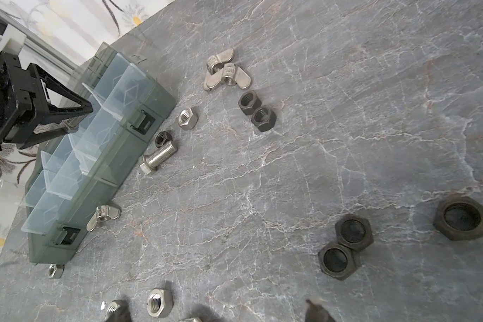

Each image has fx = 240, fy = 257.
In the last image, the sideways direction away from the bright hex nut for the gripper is right.
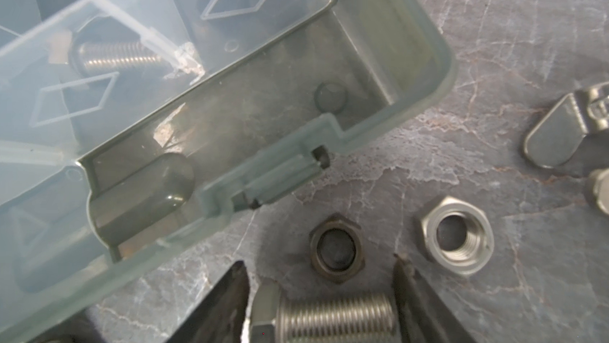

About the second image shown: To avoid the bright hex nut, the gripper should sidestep left.
